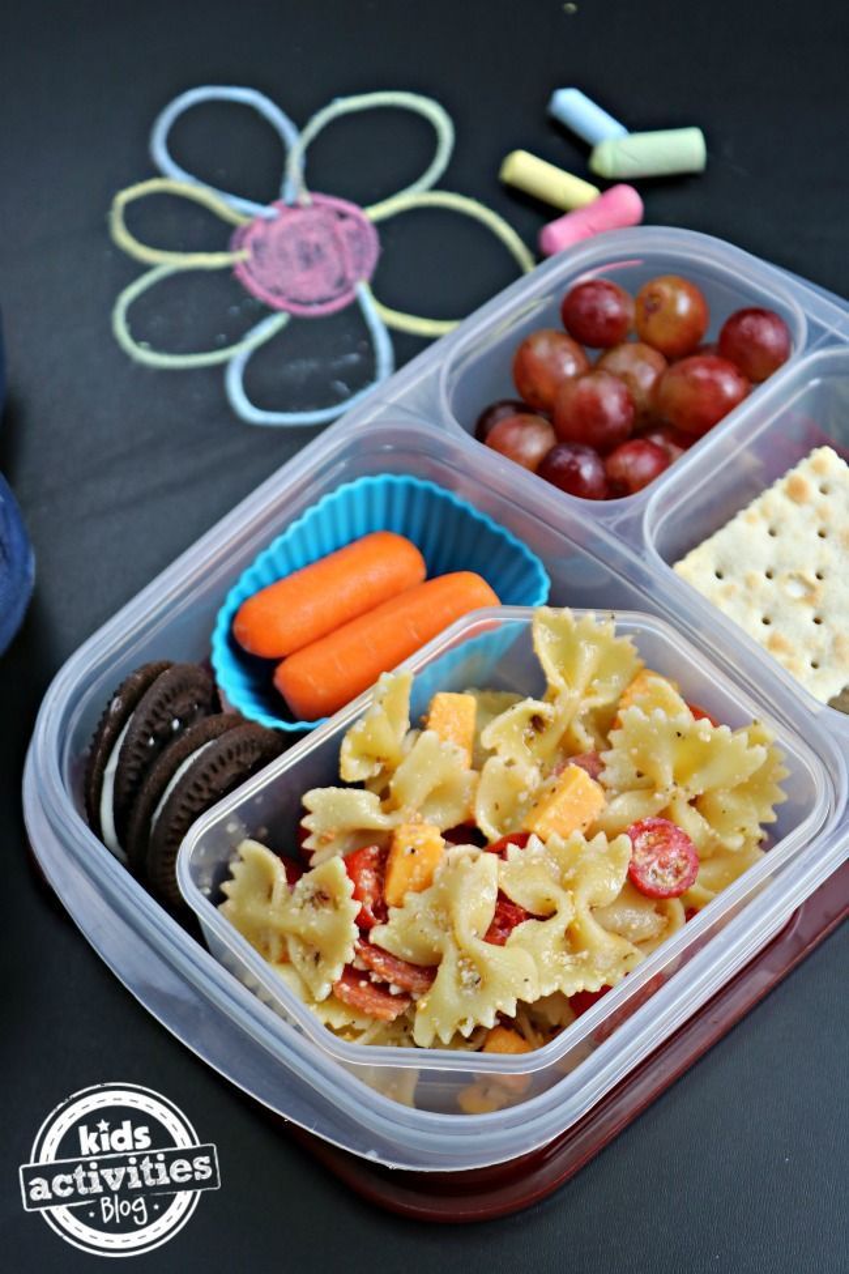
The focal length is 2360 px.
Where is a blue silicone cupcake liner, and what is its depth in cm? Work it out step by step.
Location: (353, 522)
Endpoints: (212, 644), (483, 514)
Size in pixels = √((483 - 212)² + (644 - 514)²) = 301 px
Actual size ≈ 7.3 cm
Distance = focal length × actual size / size in pixels = 2360 × 7.3 / 301 = 57.2 cm
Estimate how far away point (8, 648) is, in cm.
57.3
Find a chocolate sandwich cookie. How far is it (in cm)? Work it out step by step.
Location: (140, 740)
Endpoints: (93, 829), (182, 664)
Size in pixels = √((182 - 93)² + (829 - 664)²) = 187 px
Actual size ≈ 4.2 cm
Distance = focal length × actual size / size in pixels = 2360 × 4.2 / 187 = 53.0 cm
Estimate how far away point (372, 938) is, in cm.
50.4
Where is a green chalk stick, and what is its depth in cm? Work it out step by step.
Location: (649, 154)
Endpoints: (589, 162), (705, 148)
Size in pixels = √((705 - 589)² + (162 - 148)²) = 117 px
Actual size ≈ 3.2 cm
Distance = focal length × actual size / size in pixels = 2360 × 3.2 / 117 = 64.5 cm
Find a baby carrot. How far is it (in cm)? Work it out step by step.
Location: (376, 644)
Endpoints: (285, 699), (481, 579)
Size in pixels = √((481 - 285)² + (699 - 579)²) = 230 px
Actual size ≈ 5.4 cm
Distance = focal length × actual size / size in pixels = 2360 × 5.4 / 230 = 55.4 cm
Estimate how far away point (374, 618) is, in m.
0.554
